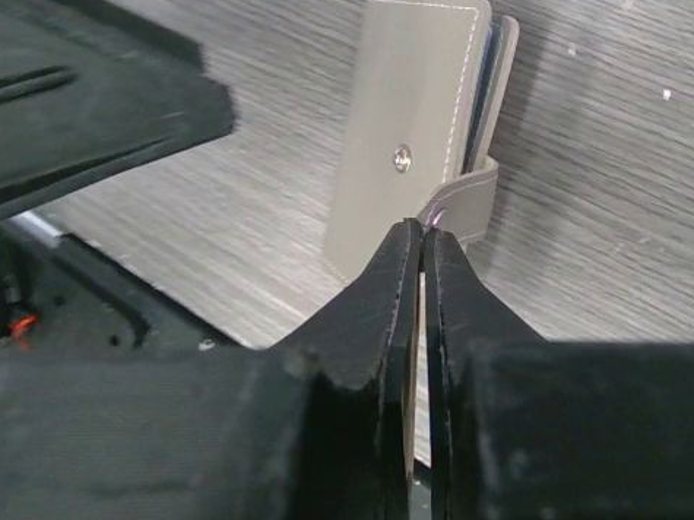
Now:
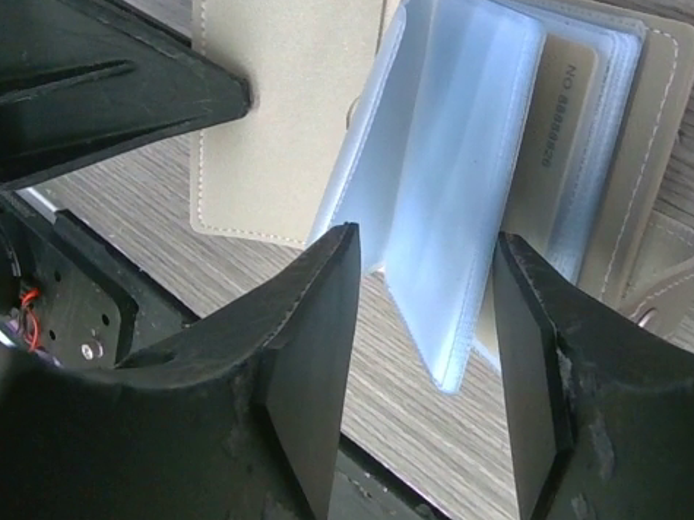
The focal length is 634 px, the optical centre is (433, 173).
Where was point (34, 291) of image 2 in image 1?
[30, 317]
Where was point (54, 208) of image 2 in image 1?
[56, 232]
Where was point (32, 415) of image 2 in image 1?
on the gripper
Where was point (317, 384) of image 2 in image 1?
on the gripper
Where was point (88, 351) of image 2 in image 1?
hidden
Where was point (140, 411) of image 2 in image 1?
on the gripper
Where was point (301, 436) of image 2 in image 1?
on the gripper
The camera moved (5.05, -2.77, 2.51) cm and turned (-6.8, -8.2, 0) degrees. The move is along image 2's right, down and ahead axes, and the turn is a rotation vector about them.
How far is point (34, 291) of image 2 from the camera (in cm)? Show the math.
Match in image 1: (30, 317)
Lens distortion: small
Corrected for the turn = (30, 317) rotated by (6.8, 8.2, 0) degrees = (154, 232)
Disparity in x = 154 - 34 = 120 px
Pixels from centre = 154 - 433 = -279 px
Depth = (focal length × move right - pixels from centre × move ahead) / disparity = (634 × 5.05 - (-279) × 2.51) / 120 = (3201.7 - (-700.29)) / 120 = 3901.99 / 120 = 32.5 cm
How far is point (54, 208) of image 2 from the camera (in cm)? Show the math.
Match in image 1: (56, 232)
Lens distortion: small
Corrected for the turn = (56, 232) rotated by (6.8, 8.2, 0) degrees = (171, 155)
Disparity in x = 171 - 54 = 117 px
Pixels from centre = 171 - 433 = -262 px
Depth = (focal length × move right - pixels from centre × move ahead) / disparity = (634 × 5.05 - (-262) × 2.51) / 117 = (3201.7 - (-657.62)) / 117 = 3859.32 / 117 = 33.0 cm
